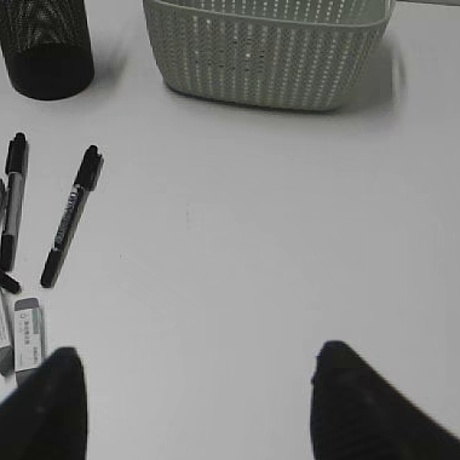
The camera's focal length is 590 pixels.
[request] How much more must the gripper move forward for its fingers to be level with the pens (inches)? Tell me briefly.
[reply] 11.7 inches forward.
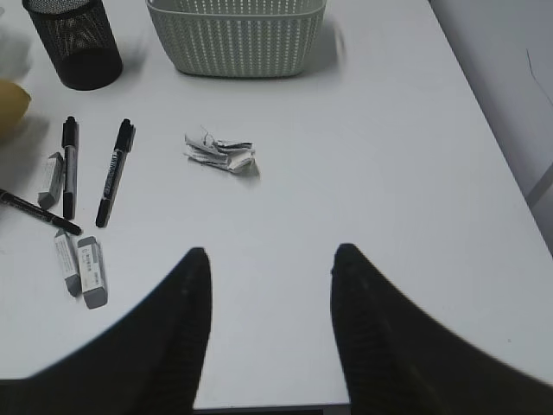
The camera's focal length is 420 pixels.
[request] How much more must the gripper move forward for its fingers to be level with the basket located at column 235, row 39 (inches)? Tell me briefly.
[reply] 15.1 inches forward.
